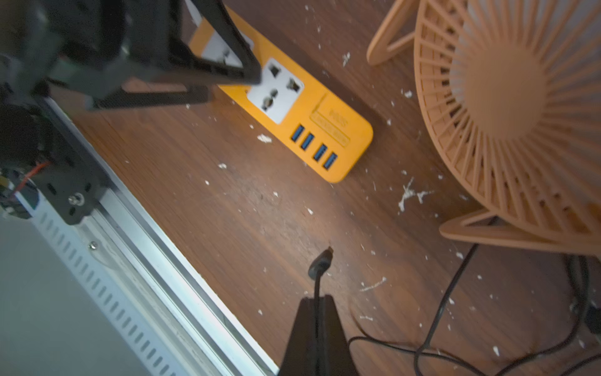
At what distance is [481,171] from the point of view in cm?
12.0

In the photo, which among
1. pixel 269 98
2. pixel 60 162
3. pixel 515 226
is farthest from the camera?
pixel 60 162

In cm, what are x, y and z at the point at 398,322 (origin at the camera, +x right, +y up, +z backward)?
(7.9, -10.7, -18.2)

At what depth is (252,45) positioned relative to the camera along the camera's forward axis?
6.25 inches

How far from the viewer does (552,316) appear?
0.159m

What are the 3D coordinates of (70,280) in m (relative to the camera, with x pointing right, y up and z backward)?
(-0.285, -0.102, -0.253)

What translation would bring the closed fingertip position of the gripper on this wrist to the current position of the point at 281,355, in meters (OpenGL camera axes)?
(-0.026, -0.101, -0.112)

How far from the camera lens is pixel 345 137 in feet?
0.500

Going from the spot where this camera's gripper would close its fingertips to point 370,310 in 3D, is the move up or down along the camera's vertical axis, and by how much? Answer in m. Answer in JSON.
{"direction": "down", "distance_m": 0.049}

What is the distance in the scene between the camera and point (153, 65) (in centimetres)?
9.1

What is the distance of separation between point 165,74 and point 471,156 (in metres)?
0.166

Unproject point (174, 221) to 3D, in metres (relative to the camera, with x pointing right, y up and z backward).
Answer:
(-0.139, -0.031, -0.221)

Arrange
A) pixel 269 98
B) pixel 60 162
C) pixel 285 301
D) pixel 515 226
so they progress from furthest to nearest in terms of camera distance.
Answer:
pixel 60 162
pixel 285 301
pixel 269 98
pixel 515 226

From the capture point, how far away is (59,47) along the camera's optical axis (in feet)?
0.272

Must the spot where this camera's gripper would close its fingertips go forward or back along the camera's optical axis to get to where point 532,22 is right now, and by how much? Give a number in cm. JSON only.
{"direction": "back", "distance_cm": 2.6}

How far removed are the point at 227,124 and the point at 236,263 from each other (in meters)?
0.127

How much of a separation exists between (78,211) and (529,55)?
0.376 meters

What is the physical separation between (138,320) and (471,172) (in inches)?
13.49

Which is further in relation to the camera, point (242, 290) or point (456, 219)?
point (242, 290)

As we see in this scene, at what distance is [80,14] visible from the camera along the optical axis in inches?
3.07

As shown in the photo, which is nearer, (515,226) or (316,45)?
(515,226)

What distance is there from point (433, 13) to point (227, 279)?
0.810 feet

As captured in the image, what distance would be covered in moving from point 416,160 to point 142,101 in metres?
0.213

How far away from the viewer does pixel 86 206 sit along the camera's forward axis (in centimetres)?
23.2

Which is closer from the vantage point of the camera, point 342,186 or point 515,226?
point 515,226

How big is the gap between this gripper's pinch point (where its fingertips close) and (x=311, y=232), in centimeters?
9.7

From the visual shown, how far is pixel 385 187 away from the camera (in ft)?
0.579
